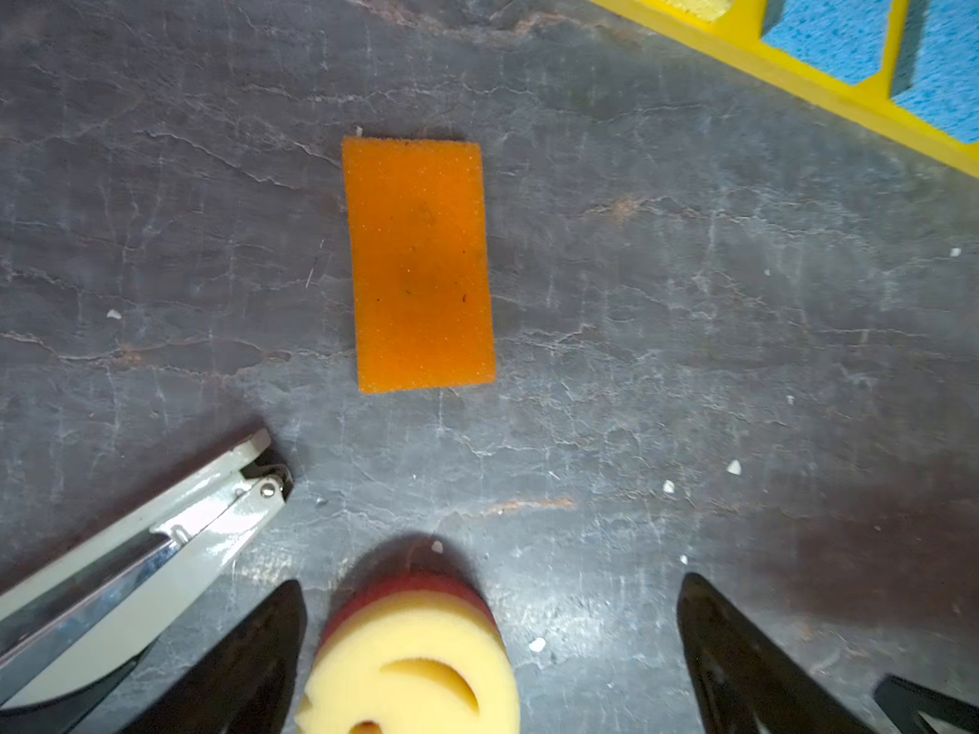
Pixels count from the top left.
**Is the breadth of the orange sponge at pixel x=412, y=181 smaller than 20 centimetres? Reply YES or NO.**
YES

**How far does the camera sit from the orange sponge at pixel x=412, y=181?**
8.0 inches

